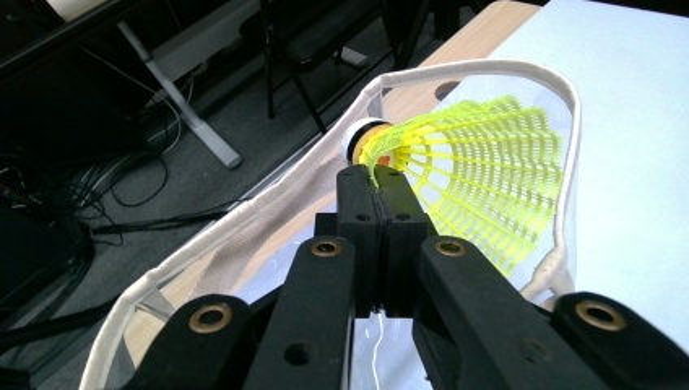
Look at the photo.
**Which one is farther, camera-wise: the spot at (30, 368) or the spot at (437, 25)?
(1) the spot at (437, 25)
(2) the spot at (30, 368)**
1

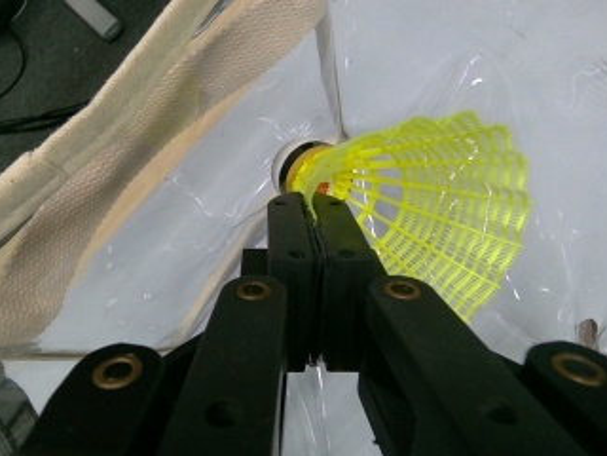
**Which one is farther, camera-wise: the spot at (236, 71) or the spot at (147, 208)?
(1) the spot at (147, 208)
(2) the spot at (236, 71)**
1

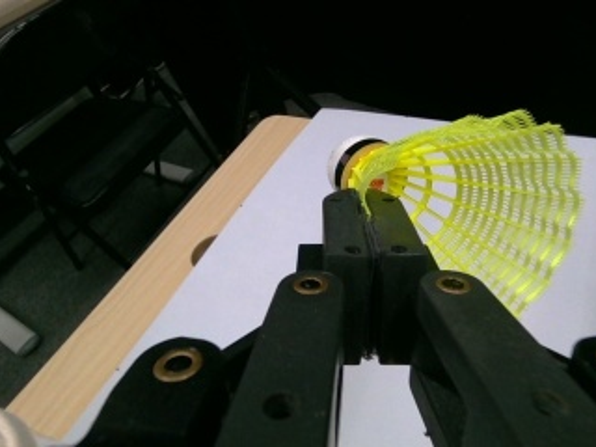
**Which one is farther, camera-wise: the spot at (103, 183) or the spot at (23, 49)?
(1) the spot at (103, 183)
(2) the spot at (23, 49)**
1

